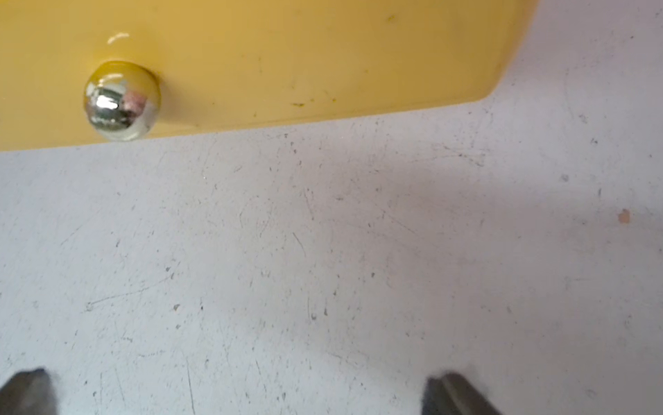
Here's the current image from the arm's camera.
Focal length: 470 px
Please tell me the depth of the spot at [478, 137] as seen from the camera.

10.2 in.

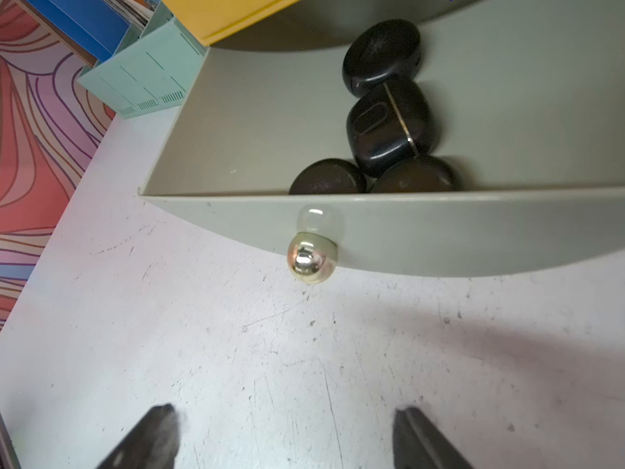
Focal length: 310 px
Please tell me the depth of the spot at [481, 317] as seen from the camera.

6.0 in.

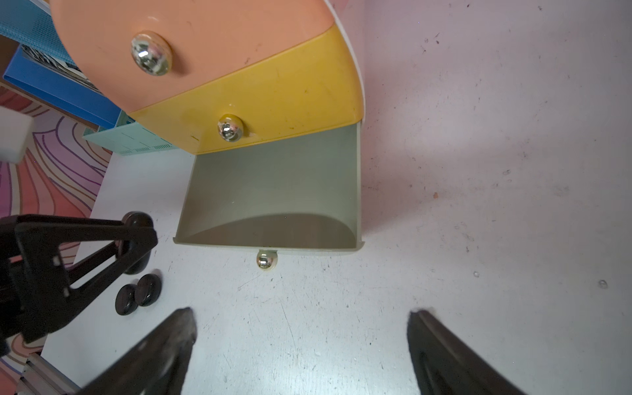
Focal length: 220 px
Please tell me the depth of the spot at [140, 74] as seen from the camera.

6.8 in.

